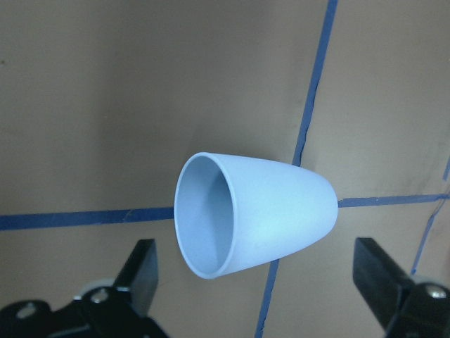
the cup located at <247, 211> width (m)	0.07
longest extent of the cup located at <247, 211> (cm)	12
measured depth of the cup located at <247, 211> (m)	0.18
